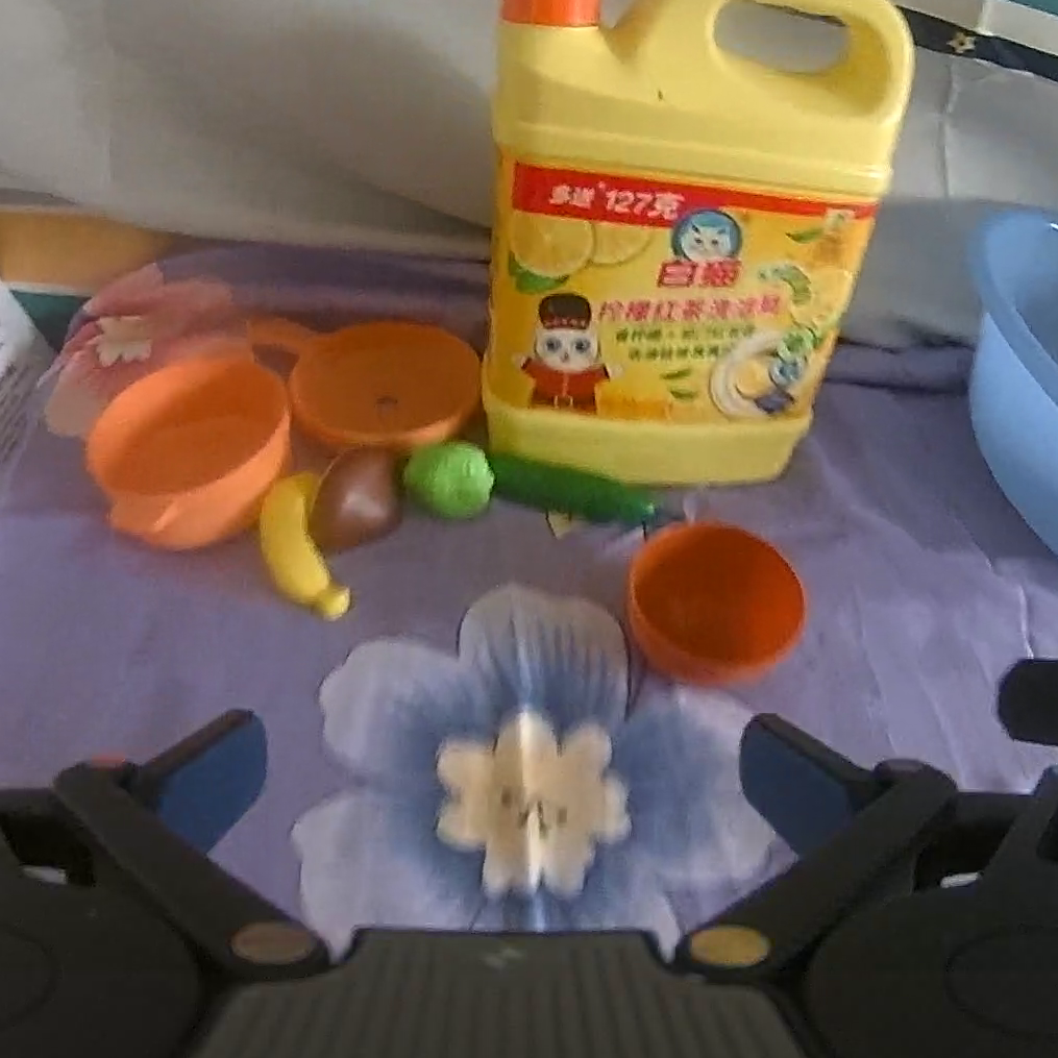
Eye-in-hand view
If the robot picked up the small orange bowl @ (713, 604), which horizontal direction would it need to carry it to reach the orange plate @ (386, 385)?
left
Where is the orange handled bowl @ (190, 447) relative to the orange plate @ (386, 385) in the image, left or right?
left
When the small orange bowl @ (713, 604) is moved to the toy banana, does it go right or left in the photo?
left
